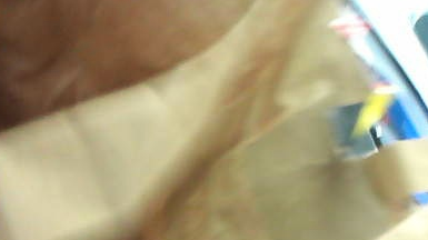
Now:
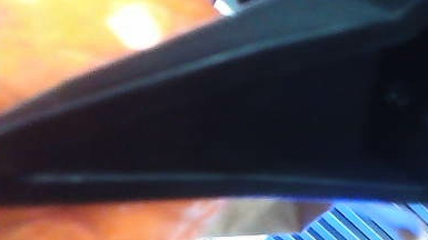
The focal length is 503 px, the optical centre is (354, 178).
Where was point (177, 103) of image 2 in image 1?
moved
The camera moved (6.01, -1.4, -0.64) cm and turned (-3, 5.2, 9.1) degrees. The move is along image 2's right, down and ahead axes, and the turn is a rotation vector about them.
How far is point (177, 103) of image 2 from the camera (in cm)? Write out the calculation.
In image 1: it moved, so can't triangulate
Depth ≈ 7.1 cm
